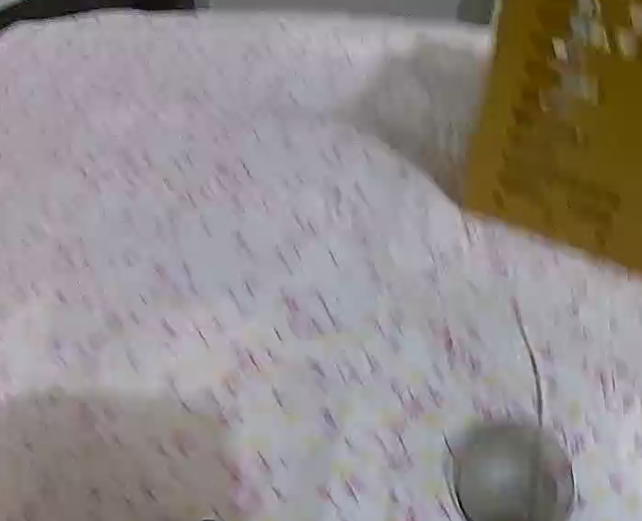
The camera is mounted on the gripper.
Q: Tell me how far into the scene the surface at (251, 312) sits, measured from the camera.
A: 205 mm.
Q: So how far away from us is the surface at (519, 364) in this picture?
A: 183 mm.
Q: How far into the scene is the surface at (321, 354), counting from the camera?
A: 191 mm.
